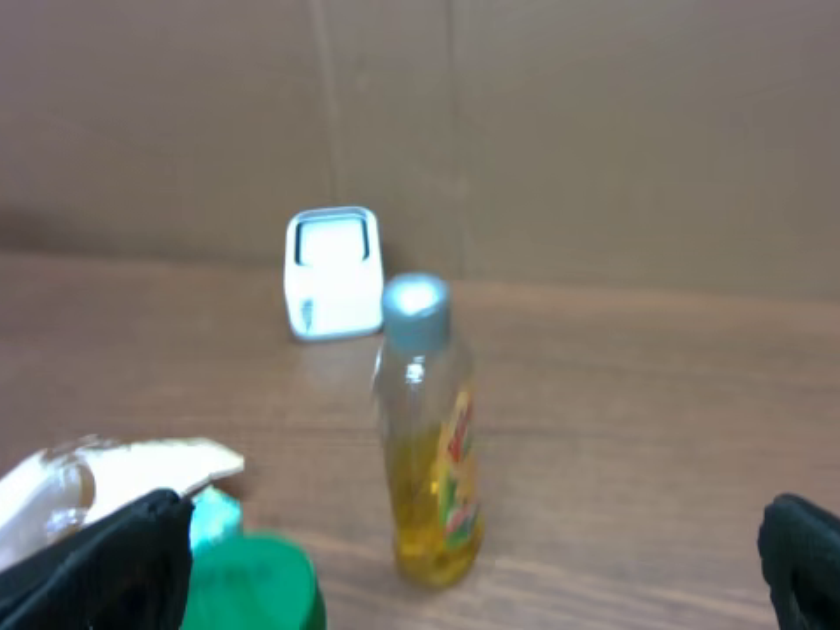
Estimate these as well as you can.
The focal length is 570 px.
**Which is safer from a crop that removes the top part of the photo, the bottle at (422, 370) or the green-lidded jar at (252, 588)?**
the green-lidded jar

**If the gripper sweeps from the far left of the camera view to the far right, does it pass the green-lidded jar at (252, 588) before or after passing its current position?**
before

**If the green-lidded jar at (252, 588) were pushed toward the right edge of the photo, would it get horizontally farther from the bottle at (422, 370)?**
no

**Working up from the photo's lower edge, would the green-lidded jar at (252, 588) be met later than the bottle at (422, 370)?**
no

